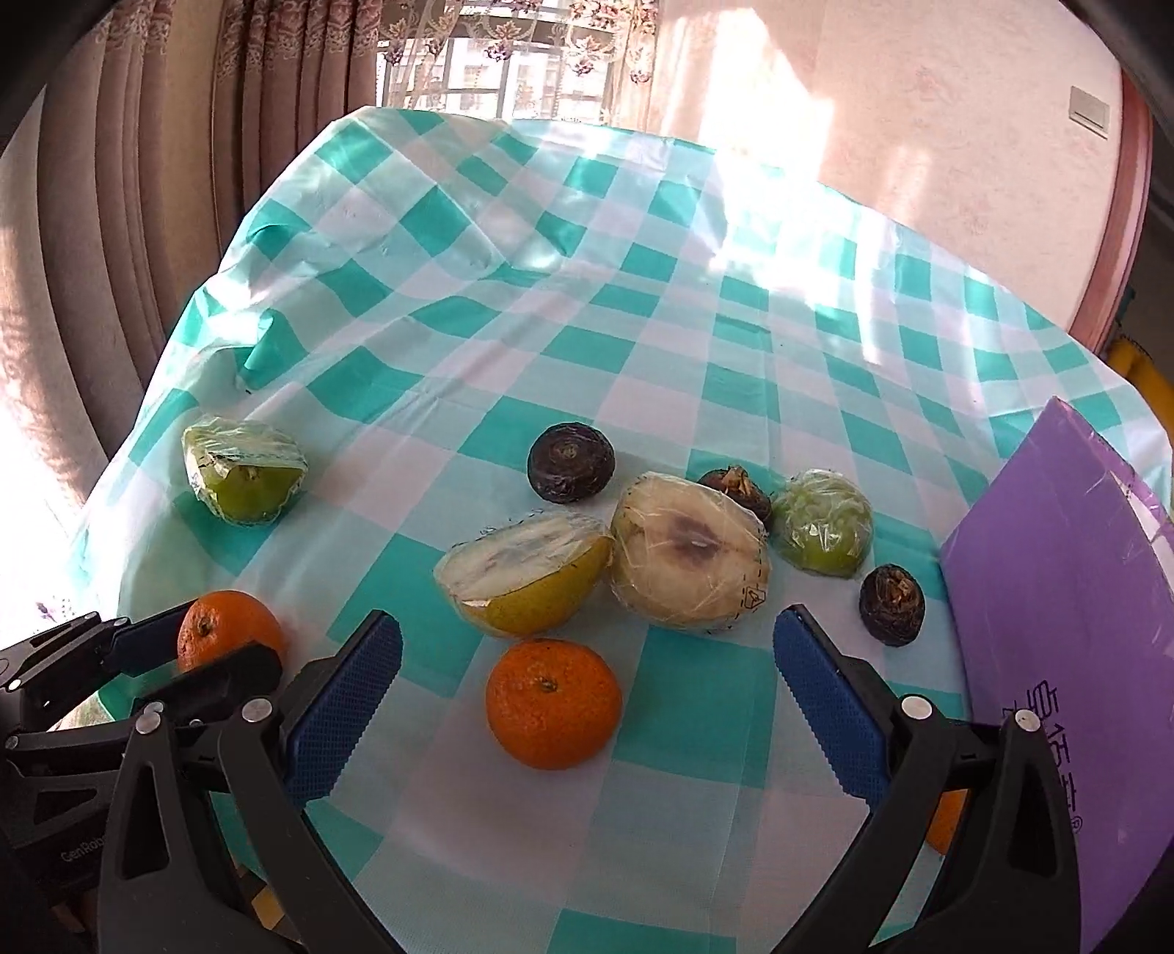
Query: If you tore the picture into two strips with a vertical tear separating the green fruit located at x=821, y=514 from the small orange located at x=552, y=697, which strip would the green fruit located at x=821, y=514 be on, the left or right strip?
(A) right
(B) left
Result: (A)
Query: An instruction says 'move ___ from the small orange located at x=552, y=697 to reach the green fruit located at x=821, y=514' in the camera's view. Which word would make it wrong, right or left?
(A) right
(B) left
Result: (B)
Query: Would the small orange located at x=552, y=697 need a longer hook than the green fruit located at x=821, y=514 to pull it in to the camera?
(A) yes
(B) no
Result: (B)
